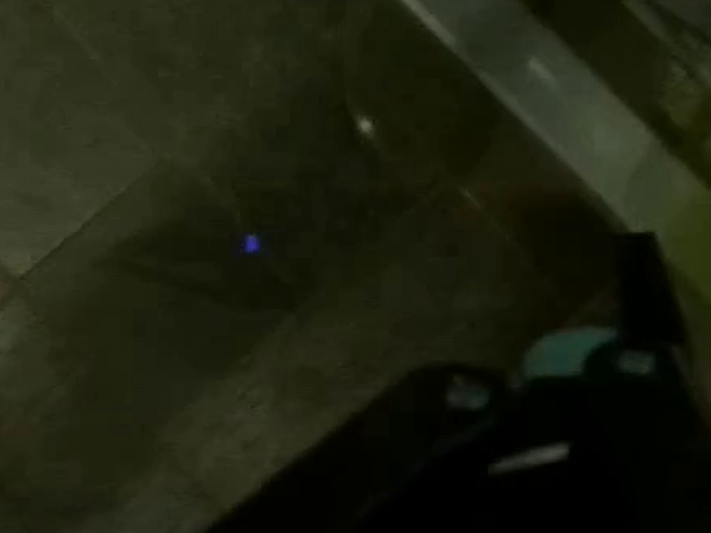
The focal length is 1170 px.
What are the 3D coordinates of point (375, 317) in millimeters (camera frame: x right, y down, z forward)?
(18, 42, 980)

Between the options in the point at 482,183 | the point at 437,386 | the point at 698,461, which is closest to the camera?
the point at 698,461

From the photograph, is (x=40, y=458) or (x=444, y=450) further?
(x=40, y=458)

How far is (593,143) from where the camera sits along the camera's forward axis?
0.214m

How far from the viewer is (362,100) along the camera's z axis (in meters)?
0.971

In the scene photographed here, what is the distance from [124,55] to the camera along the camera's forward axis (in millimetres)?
977

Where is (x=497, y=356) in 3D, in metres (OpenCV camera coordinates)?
(0.119, 0.075, 0.980)

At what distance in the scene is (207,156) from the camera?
3.206 ft

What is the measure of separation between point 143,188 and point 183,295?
9.3 centimetres

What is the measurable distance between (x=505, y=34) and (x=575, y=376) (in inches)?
3.96

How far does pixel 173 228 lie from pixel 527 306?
0.296 meters

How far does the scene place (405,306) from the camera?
97.9 cm

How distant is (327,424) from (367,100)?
269 mm

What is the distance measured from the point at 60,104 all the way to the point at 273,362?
0.269 m

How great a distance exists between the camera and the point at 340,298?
3.213 ft

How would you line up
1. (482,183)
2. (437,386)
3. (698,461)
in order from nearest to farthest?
(698,461) < (437,386) < (482,183)

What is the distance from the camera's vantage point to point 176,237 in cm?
98.1

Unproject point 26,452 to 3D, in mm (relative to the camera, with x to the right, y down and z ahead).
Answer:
(-256, 145, 994)

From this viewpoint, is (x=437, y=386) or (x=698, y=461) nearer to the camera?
(x=698, y=461)

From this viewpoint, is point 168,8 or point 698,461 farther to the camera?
point 168,8

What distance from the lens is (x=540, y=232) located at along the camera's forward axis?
0.973 m

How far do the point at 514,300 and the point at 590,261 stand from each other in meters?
0.071

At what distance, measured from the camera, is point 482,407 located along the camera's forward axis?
4.66 inches
